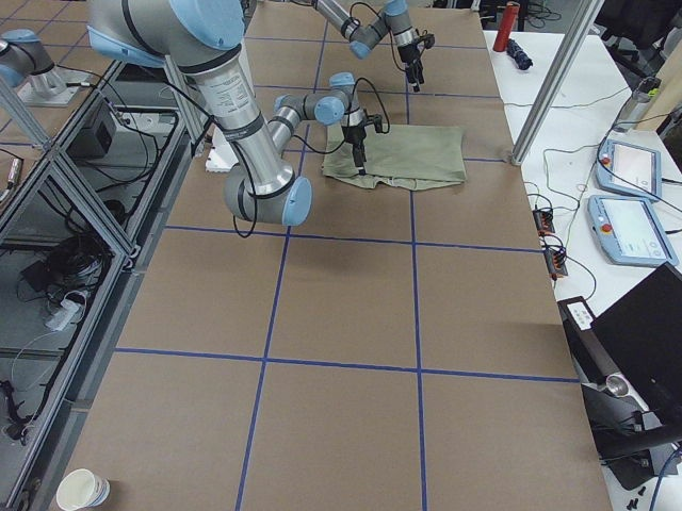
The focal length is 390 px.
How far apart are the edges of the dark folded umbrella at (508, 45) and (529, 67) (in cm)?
17.6
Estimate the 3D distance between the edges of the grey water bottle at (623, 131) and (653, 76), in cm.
21.9
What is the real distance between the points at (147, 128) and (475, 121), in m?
2.16
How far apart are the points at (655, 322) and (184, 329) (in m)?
1.11
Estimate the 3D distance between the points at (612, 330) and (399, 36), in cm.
116.9
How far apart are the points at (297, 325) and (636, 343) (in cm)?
80.4
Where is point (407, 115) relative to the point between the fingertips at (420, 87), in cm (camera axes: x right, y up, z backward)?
-4.0, -8.8, -6.4
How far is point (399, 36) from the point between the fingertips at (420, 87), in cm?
21.0
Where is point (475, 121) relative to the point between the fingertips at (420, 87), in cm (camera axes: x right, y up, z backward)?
23.0, -12.4, -3.3
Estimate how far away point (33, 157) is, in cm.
149.8
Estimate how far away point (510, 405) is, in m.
0.96
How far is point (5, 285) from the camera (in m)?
1.97
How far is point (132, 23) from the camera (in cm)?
60.8
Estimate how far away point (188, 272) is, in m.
1.18
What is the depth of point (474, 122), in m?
1.58
